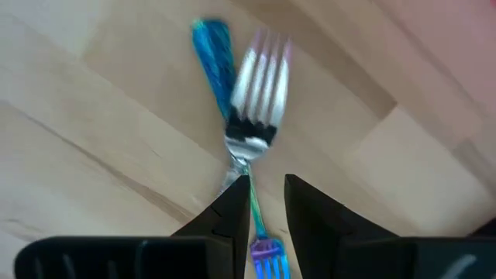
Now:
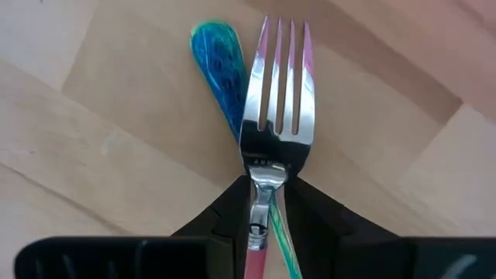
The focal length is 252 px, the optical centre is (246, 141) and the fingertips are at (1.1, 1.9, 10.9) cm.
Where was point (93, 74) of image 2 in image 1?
[109, 49]
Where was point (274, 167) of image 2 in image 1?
[249, 144]
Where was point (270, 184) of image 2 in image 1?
[245, 157]
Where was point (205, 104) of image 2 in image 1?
[199, 83]
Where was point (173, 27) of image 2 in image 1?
[178, 18]
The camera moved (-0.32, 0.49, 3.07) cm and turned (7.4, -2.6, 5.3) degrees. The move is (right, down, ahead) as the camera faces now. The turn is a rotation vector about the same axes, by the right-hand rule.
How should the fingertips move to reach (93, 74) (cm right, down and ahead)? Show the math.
Same point in image 1: (109, 49)
Lens distortion: small
Corrected for the turn = (109, 49) rotated by (-7.4, 2.6, -5.3) degrees = (122, 98)
Parallax in x = 122 - 93 = 29 px
Pixels from centre = 122 - 246 = -124 px
Depth = (focal length * move right - pixels from centre * move ahead) / parallax = (252 * (-0.32) - (-124) * 3.07) / 29 = (-80.64 - (-380.68)) / 29 = 300.04 / 29 = 10.3 cm
Right of the camera = (x - centre x) * depth / focal length = (93 - 246) * 10.3 / 252 = -6.3 cm
Down from the camera = (y - centre y) * depth / focal length = (74 - 141) * 10.3 / 252 = -2.7 cm
Offset = (right, down, depth) - fingertips = (-6.3, -2.7, 10.3) - (1.1, 1.9, 10.9) = (-7.4, -4.6, -0.6) cm
Between the fingers? no
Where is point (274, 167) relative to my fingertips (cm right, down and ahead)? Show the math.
Same point in image 1: (249, 144)
Lens distortion: small
Corrected for the turn = (249, 144) rotated by (-7.4, 2.6, -5.3) degrees = (262, 176)
Parallax in x = 262 - 274 = -12 px
Pixels from centre = 262 - 246 = 16 px
Depth = (focal length * move right - pixels from centre * move ahead) / parallax = (252 * (-0.32) - 16 * 3.07) / (-12) = (-80.64 - 49.12) / (-12) = -129.76 / (-12) = 10.8 cm
Right of the camera = (x - centre x) * depth / focal length = (274 - 246) * 10.8 / 252 = 1.2 cm
Down from the camera = (y - centre y) * depth / focal length = (167 - 141) * 10.8 / 252 = 1.1 cm
Offset = (right, down, depth) - fingertips = (1.2, 1.1, 10.8) - (1.1, 1.9, 10.9) = (0.1, -0.8, -0.1) cm
Between the fingers? yes
